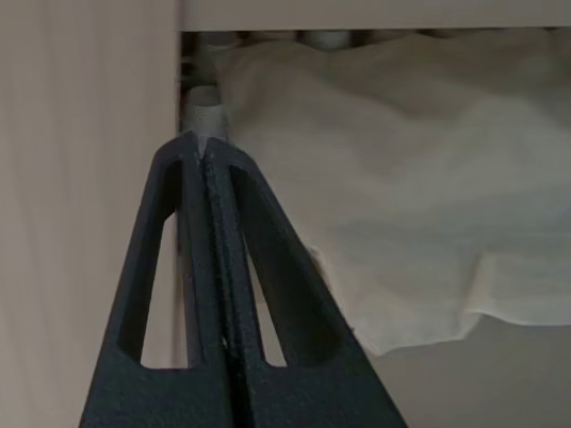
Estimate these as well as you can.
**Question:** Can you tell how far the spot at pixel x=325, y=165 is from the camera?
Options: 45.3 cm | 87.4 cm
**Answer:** 87.4 cm

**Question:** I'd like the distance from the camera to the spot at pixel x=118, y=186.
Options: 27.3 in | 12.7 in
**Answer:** 27.3 in

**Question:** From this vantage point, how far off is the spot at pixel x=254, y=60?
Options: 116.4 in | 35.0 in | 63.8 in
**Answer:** 35.0 in

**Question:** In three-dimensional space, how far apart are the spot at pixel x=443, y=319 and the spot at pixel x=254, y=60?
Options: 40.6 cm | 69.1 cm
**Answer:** 40.6 cm

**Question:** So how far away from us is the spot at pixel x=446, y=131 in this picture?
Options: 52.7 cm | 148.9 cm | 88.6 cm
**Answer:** 88.6 cm

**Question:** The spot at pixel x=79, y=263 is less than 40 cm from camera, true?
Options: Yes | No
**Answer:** No

